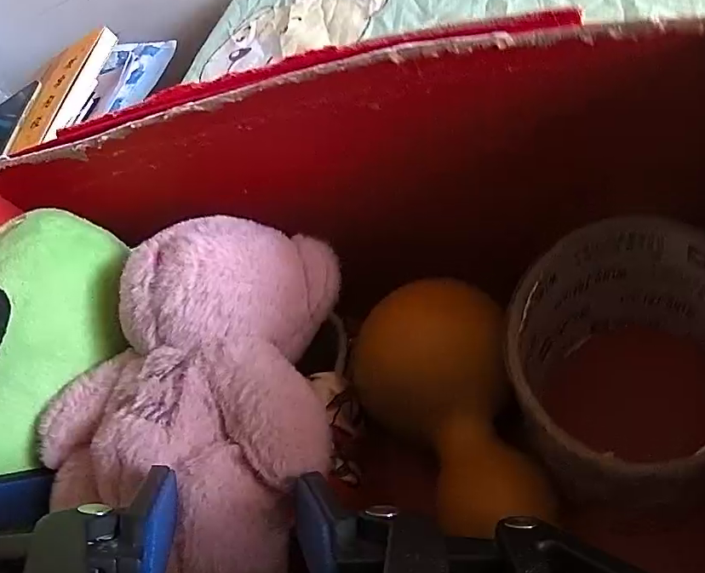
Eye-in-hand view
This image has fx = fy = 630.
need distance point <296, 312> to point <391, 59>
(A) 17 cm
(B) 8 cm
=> (B)
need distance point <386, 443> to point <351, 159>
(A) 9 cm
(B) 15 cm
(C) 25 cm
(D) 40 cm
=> (A)
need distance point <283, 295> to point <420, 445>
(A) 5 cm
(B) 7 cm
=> (B)
